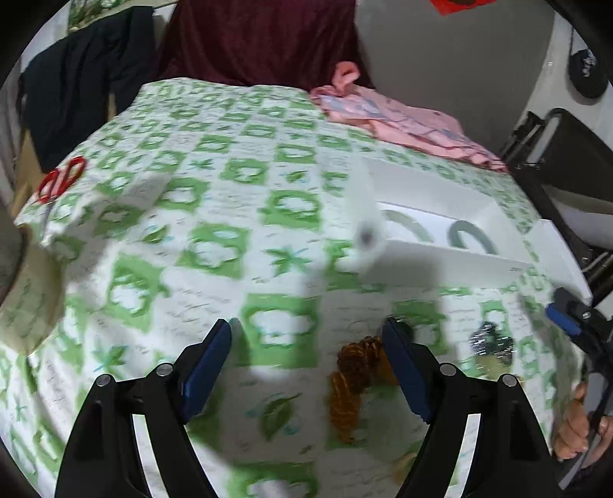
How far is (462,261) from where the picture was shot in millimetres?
140

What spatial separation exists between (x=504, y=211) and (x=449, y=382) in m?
0.40

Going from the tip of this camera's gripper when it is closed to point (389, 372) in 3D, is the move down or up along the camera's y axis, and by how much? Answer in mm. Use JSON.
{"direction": "down", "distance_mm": 28}

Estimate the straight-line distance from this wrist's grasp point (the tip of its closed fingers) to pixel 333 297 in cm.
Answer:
2.4

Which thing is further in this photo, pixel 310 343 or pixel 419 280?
pixel 419 280

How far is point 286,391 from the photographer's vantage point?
105mm

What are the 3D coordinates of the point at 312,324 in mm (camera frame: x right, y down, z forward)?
(3, 36, 131)

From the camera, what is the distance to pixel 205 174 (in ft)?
0.63

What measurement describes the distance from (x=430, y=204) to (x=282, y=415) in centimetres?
22.6

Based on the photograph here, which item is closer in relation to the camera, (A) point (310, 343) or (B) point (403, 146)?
(A) point (310, 343)

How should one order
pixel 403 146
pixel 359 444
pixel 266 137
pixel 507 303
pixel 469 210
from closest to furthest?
1. pixel 359 444
2. pixel 507 303
3. pixel 469 210
4. pixel 266 137
5. pixel 403 146

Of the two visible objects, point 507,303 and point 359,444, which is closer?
point 359,444

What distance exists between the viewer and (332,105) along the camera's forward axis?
0.35m

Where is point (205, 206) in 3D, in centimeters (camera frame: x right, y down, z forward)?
(-7.9, -4.3, 16.8)

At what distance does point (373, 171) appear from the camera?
7.37 inches

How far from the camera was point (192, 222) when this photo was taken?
0.512 feet

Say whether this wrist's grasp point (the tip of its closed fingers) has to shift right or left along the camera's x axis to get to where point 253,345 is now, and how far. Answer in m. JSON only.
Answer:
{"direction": "left", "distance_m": 0.028}

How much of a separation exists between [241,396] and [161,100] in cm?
51.8

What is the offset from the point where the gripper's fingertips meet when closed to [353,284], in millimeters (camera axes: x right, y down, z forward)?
(30, -19, 22)

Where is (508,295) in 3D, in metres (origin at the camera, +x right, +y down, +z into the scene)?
(0.211, 0.036, 0.179)

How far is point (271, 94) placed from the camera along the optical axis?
367mm

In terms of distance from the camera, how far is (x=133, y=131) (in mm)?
236

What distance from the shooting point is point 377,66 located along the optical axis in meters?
0.52

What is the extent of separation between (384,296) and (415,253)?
3.8cm

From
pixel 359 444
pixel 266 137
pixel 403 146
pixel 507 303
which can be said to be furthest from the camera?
pixel 403 146

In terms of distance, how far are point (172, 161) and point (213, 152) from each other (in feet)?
0.15

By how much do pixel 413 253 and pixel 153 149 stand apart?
0.942ft
